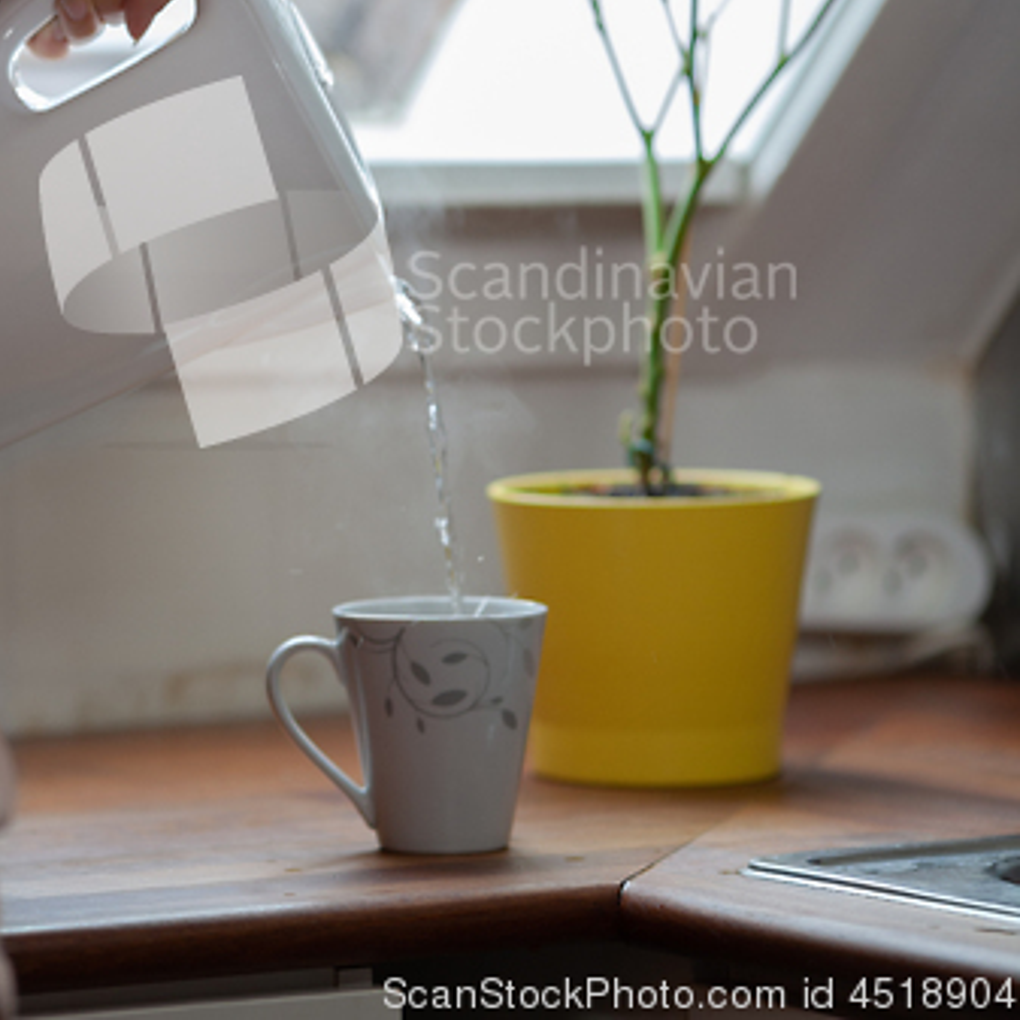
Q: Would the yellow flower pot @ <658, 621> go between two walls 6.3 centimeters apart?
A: no
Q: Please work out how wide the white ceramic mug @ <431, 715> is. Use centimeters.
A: 10.5
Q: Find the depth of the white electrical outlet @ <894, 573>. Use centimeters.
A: 155.0
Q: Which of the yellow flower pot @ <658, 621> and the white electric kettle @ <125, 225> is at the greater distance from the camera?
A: yellow flower pot
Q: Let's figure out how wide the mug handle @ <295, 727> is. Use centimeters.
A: 3.2
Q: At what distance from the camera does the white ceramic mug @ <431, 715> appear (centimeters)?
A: 112.0
